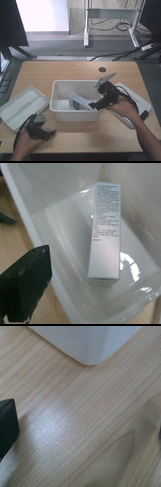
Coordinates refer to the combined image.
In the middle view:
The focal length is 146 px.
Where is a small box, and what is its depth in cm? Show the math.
Location: (104, 233)
Opposite edges: (92, 230), (120, 233)
Size in pixels = √((120 − 92)² + (233 − 230)²) = 28 px
Physical size ≈ 3.3 cm
Distance from the camera = focal length × physical size ÷ size in pixels = 146 × 3.3 ÷ 28 = 17.2 cm
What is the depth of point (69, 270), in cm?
25.4
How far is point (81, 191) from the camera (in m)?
0.307
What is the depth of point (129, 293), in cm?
23.7
